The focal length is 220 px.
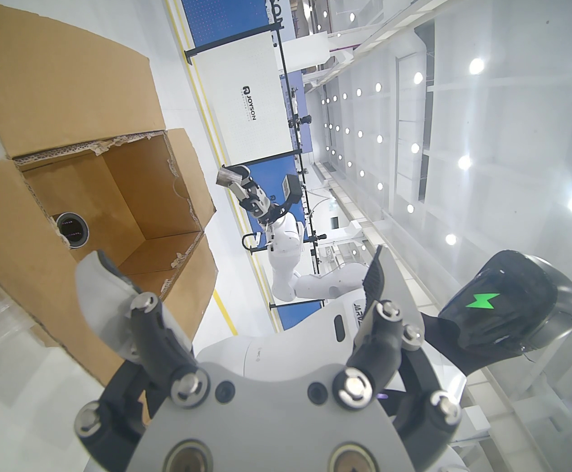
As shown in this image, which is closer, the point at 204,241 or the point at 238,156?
the point at 204,241

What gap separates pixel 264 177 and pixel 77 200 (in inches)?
116.15

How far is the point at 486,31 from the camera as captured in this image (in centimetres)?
364.1

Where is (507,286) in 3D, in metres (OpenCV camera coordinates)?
(0.419, 0.095, 0.402)

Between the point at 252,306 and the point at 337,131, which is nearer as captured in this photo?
the point at 252,306

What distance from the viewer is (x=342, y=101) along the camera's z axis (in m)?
7.57

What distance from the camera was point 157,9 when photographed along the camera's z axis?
1.89m

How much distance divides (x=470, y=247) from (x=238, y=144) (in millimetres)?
5062

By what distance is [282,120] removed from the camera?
110.28 inches

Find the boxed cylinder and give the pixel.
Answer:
(71,229)

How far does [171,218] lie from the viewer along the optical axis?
48.5 centimetres

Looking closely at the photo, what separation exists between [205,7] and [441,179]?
5.49 m

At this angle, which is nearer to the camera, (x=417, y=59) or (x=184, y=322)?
(x=184, y=322)

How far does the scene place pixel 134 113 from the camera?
0.31 metres

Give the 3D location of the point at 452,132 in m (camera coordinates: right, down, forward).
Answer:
(3.599, -2.246, 4.719)

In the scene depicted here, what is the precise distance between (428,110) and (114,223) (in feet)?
21.96

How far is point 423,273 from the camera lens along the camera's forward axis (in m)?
5.76

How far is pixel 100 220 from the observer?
38.8 centimetres
